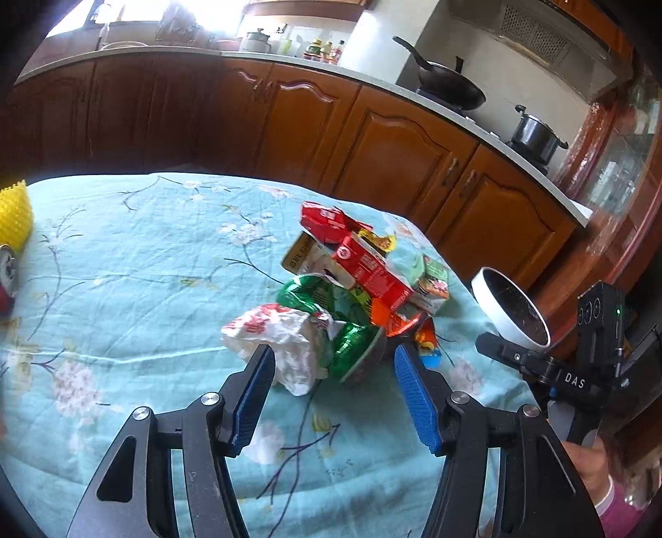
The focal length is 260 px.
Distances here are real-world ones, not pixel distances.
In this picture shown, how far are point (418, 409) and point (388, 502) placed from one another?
14.1 cm

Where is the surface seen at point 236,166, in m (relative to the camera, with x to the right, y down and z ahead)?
(-0.491, -0.588, 1.149)

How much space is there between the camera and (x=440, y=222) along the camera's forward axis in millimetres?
849

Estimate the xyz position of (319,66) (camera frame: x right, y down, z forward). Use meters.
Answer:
(-0.058, -0.846, 0.749)

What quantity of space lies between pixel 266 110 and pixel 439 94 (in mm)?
740

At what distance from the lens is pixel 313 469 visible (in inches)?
6.09

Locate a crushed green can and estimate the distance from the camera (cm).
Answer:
[356, 352], 17.8 cm

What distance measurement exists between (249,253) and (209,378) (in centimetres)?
15.7

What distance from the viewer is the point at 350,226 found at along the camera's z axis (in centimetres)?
32.9

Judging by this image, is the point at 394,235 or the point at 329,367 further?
the point at 394,235

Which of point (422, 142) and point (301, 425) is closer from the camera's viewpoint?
point (301, 425)

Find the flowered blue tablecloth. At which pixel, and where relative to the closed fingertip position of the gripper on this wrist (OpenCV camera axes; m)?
(123, 290), offset (-0.200, -0.028, 0.057)

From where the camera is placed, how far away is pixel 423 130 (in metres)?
0.724

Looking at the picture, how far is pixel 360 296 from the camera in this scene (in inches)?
9.67

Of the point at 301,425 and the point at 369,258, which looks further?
the point at 369,258

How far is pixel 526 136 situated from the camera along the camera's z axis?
0.706 metres

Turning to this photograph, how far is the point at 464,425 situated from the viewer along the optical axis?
0.064 m

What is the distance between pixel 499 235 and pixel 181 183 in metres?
0.921

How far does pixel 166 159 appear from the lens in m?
1.077
